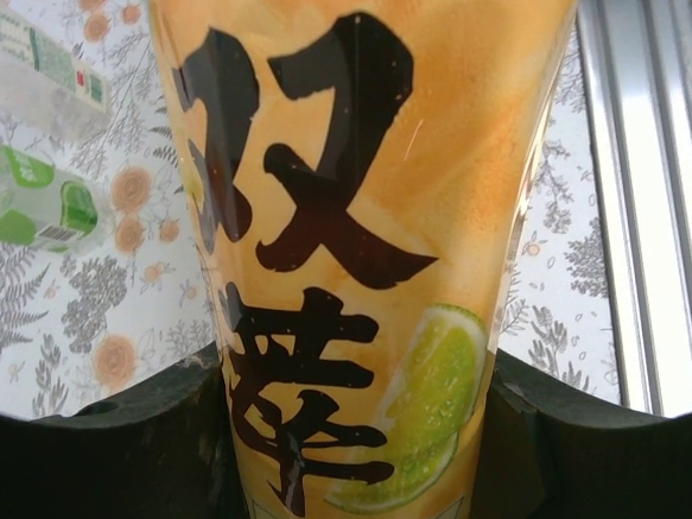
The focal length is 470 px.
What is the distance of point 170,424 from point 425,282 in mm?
44

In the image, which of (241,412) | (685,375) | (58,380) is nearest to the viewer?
(241,412)

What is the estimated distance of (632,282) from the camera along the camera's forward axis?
30.0 centimetres

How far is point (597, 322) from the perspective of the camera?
0.987 ft

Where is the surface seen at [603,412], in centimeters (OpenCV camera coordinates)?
(4.0, 2.4, 7.1)

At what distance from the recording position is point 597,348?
29.8cm

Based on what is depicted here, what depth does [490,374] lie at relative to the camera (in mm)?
88

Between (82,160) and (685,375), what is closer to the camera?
(685,375)

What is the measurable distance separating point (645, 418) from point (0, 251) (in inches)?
20.50

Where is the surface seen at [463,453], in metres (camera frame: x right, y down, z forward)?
(0.023, 0.038, 0.089)

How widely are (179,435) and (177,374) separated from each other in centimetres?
1.9

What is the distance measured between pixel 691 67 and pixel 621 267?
147 millimetres

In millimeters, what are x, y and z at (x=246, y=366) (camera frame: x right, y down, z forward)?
(-16, 18, 76)

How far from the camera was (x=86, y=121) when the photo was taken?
1.352 ft

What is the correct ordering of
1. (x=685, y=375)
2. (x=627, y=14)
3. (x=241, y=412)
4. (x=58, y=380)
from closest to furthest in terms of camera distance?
(x=241, y=412) → (x=685, y=375) → (x=627, y=14) → (x=58, y=380)

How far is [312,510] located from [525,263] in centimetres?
27.1

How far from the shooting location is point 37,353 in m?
0.406

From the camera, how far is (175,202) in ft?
1.299

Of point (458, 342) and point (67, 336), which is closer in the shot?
point (458, 342)

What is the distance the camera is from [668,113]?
1.020 ft

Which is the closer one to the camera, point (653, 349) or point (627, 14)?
point (653, 349)

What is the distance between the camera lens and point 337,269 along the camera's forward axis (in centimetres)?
6.2

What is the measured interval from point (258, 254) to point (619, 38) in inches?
14.58
